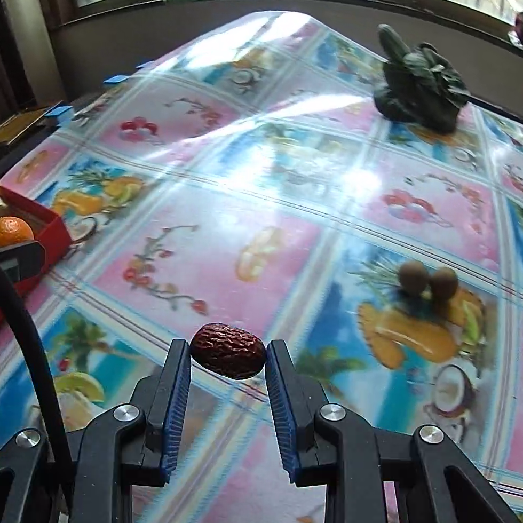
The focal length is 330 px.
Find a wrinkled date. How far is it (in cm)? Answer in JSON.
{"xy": [223, 349], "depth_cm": 11.5}
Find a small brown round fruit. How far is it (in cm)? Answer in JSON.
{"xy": [413, 277], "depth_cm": 18.1}
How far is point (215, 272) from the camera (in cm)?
22.0
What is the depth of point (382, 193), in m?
0.254
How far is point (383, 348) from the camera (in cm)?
17.2
